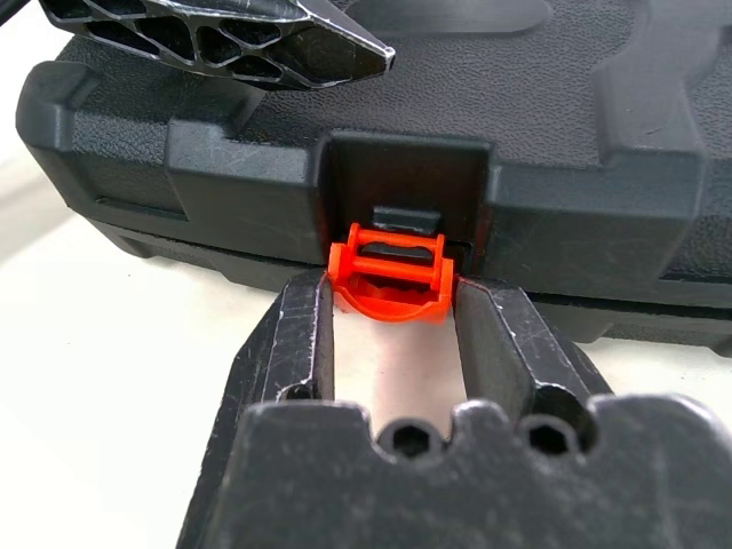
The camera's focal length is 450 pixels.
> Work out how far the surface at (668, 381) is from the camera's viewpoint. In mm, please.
123 mm.
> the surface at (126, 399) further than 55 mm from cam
Yep.
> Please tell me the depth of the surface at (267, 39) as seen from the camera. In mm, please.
86 mm.
